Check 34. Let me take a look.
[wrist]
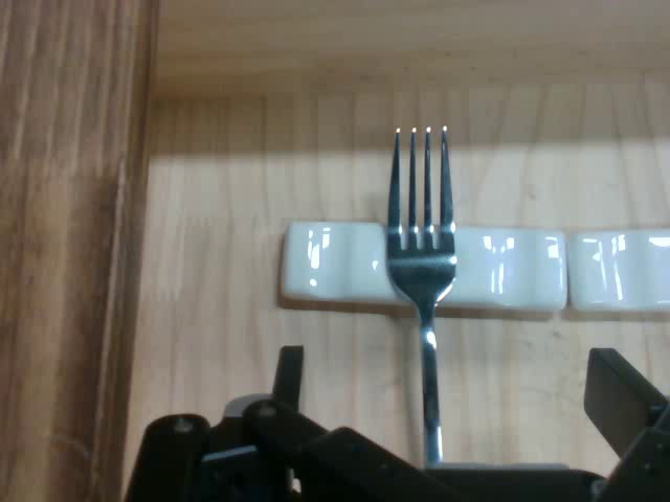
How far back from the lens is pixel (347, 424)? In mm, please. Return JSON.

{"answer_mm": 253}

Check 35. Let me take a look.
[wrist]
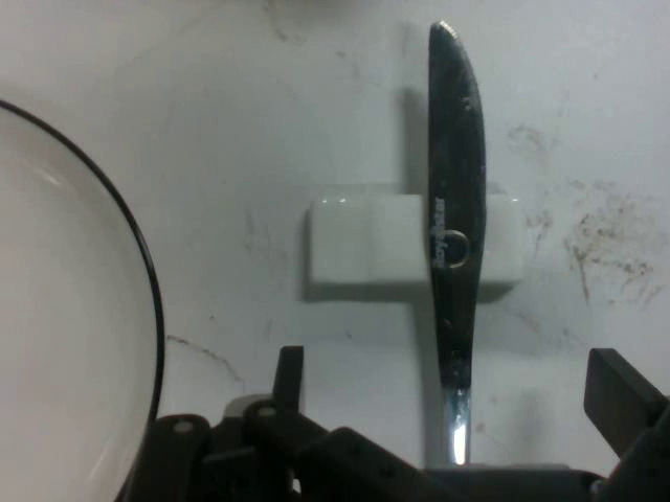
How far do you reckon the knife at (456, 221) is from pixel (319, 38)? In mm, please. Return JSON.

{"answer_mm": 87}

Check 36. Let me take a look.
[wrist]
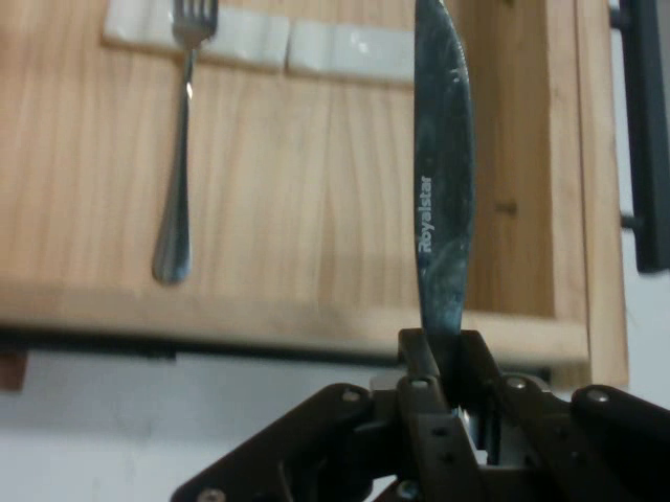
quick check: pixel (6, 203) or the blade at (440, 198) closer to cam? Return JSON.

{"answer": "blade at (440, 198)"}

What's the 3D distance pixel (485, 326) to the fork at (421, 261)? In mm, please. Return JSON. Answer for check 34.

{"answer_mm": 38}

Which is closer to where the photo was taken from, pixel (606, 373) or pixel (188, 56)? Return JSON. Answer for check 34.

{"answer": "pixel (606, 373)"}

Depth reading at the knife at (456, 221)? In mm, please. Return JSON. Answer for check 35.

{"answer_mm": 202}

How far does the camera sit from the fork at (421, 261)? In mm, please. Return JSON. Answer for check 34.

{"answer_mm": 257}

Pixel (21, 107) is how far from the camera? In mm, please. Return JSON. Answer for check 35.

{"answer_mm": 234}

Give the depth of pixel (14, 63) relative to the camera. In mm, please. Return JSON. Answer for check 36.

{"answer_mm": 402}

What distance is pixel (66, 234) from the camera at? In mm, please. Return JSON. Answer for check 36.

{"answer_mm": 375}

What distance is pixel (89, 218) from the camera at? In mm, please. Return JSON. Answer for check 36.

{"answer_mm": 379}

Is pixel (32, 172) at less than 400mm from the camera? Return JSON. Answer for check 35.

{"answer": true}

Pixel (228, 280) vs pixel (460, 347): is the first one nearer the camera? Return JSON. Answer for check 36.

{"answer": false}

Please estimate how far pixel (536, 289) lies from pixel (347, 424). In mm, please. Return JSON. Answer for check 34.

{"answer_mm": 93}

